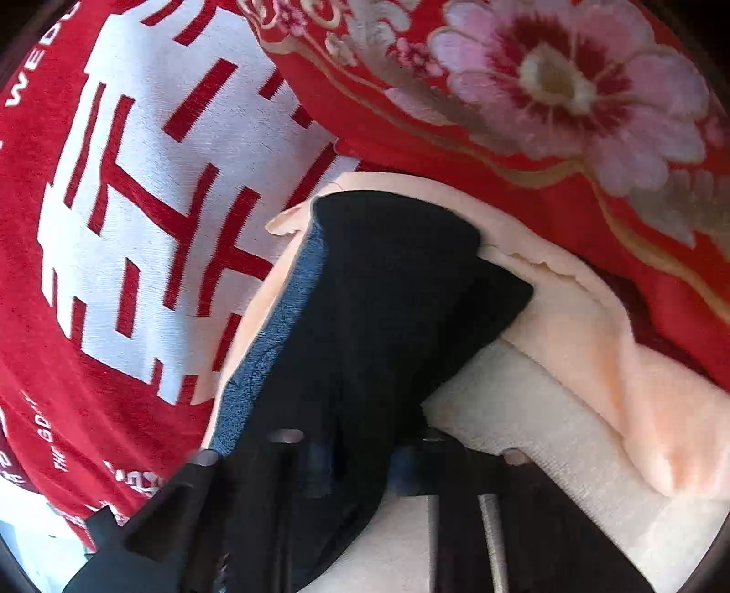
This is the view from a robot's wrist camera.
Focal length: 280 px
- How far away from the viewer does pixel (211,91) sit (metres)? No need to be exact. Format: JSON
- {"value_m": 0.15}
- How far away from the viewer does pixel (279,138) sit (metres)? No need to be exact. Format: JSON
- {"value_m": 0.21}
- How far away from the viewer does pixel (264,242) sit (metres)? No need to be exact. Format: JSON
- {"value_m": 0.24}
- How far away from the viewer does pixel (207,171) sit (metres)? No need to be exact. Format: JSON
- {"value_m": 0.19}
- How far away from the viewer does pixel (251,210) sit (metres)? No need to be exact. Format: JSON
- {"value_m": 0.22}
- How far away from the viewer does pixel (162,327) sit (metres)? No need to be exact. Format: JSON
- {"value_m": 0.21}
